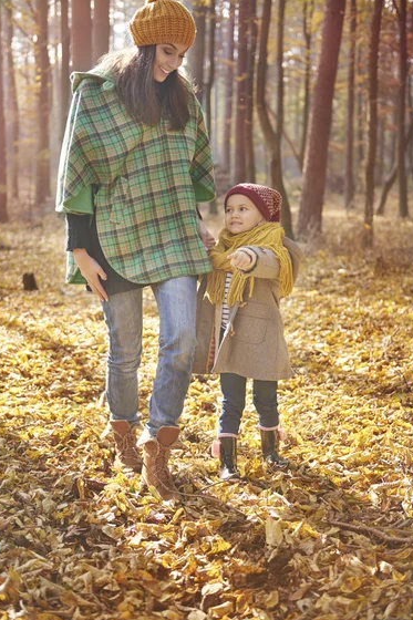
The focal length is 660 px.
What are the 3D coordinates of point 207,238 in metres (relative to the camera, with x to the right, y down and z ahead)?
(0.01, -0.38, 3.54)

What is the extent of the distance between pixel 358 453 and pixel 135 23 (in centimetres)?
261

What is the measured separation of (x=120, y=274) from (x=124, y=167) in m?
0.53

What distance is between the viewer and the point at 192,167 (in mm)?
3650

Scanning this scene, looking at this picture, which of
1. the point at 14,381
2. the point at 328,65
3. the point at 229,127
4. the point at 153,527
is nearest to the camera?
the point at 153,527

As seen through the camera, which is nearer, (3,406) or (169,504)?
(169,504)

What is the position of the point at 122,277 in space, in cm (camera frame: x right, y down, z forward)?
(-43, -17, 337)

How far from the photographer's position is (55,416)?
4.42 metres

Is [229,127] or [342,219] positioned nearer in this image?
[342,219]

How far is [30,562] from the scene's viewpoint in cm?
272

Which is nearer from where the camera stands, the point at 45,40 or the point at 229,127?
the point at 45,40

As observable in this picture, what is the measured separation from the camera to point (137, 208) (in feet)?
10.9

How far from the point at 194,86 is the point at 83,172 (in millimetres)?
785

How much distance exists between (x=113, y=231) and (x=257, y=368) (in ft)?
3.39

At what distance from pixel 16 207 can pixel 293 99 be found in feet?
80.6

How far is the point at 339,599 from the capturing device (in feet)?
8.31

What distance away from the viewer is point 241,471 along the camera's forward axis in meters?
3.66

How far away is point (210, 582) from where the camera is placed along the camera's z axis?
2663mm

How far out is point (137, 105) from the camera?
10.4 feet

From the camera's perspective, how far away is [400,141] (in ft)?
48.4

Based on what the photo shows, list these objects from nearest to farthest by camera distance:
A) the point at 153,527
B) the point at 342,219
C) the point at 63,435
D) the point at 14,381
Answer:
the point at 153,527, the point at 63,435, the point at 14,381, the point at 342,219

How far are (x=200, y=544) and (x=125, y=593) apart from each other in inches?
18.7

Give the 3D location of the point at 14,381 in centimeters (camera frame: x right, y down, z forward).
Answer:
(-145, 54, 501)
